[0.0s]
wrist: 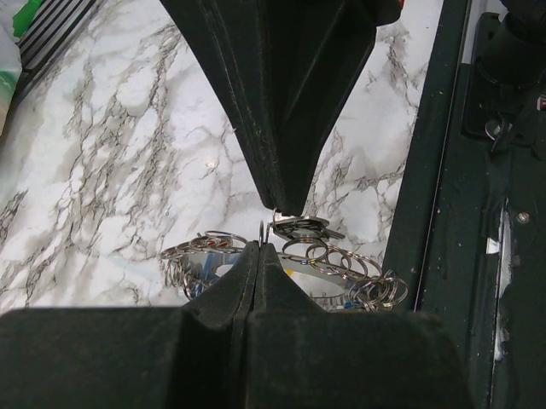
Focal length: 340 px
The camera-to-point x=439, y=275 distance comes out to 29.8 cm.
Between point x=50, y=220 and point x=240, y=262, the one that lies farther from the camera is point x=50, y=220.
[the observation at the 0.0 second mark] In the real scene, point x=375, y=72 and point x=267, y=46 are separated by 34.8 cm, point to point.
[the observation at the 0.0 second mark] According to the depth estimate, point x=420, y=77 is 39.4 cm from the camera.
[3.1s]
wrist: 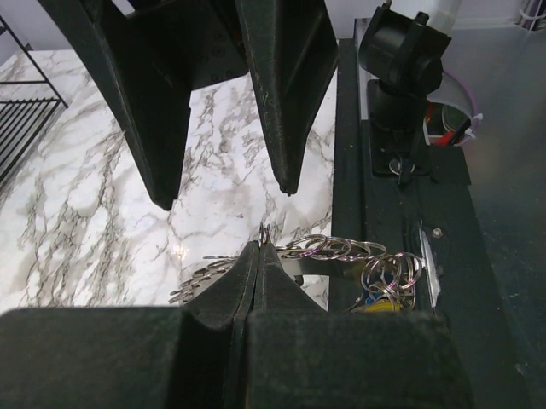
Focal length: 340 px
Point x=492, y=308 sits 30.8 cm from the camera.
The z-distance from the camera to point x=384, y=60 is 36.6 cm.
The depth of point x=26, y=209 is 44.6 cm.
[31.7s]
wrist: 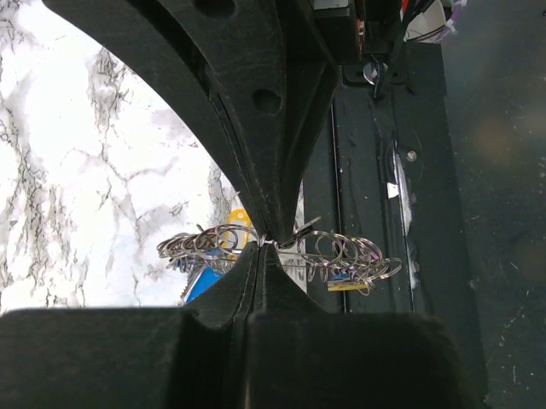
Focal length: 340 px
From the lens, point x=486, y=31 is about 38.5 cm away.
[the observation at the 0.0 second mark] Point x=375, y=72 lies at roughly 40.1 cm from the camera.
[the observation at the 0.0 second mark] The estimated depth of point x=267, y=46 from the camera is 9.7 cm.
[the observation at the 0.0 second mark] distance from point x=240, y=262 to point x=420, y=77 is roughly 37.8 cm
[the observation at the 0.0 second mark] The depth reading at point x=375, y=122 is 37.0 cm.
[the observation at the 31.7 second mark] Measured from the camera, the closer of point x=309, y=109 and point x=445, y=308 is point x=309, y=109.
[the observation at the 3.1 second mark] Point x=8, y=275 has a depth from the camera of 38.6 cm.
